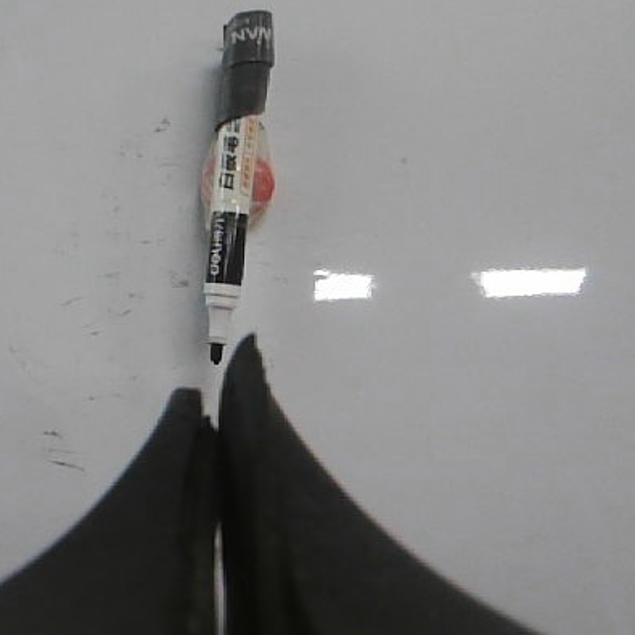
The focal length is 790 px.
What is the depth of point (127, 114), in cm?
33.6
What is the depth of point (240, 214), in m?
0.300
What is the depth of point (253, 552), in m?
0.083
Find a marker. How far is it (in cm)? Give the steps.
Position in the image: (249, 29)
Opposite edges: (222, 353), (251, 12)
Span in the image = sqrt((251 - 222)**2 + (353 - 12)**2) = 342 px
Physical span ~ 13.3 cm
Distance = focal length * physical span / span in the image = 790 * 13.3 / 342 = 30.7 cm
